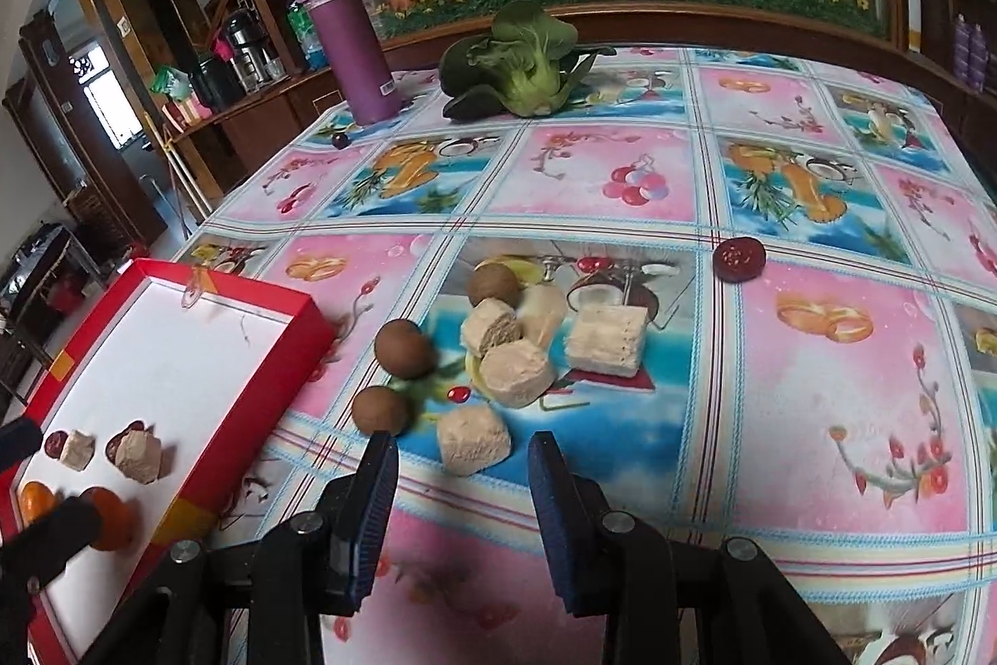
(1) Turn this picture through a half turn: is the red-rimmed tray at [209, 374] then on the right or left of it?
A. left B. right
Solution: B.
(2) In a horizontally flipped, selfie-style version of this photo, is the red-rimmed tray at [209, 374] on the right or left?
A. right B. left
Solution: A.
